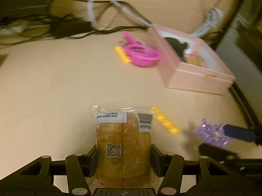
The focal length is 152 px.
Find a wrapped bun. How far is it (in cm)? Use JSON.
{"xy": [124, 139], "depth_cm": 13.4}
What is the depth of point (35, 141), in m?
0.171
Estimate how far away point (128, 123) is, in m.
0.142
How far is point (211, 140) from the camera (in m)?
0.171
